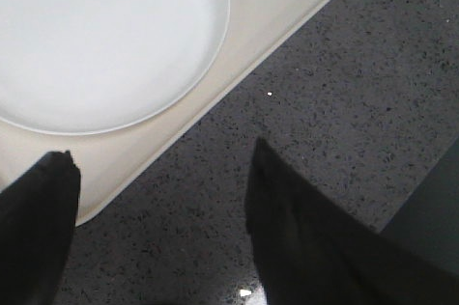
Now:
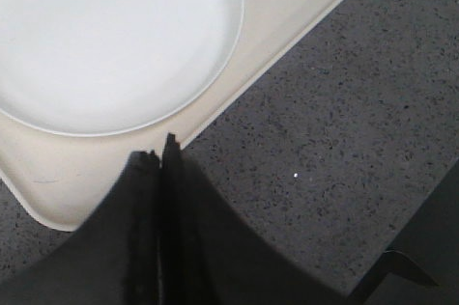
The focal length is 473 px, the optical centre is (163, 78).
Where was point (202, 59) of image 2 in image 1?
[188, 59]
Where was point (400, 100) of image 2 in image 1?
[383, 102]
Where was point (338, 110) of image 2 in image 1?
[322, 111]
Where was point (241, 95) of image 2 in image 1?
[226, 95]
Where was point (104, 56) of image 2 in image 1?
[90, 54]
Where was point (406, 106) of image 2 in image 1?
[388, 108]
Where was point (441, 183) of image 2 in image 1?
[421, 185]
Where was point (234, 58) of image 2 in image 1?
[220, 58]
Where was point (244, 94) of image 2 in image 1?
[230, 94]
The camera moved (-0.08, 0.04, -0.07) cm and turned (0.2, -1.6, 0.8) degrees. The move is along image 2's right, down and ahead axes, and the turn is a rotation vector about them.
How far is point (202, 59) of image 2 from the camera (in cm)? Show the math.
In image 1: (188, 59)
Lens distortion: small
Corrected for the turn = (188, 59) rotated by (-0.2, 1.6, -0.8) degrees = (201, 60)
Shift in x = 201 - 202 = -1 px, too small to triangulate
Depth ≈ 29.7 cm
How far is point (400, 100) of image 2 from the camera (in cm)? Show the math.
In image 1: (383, 102)
Lens distortion: small
Corrected for the turn = (383, 102) rotated by (-0.2, 1.6, -0.8) degrees = (400, 101)
Shift in y = 101 - 100 = 1 px, too small to triangulate
Depth ≈ 28.7 cm
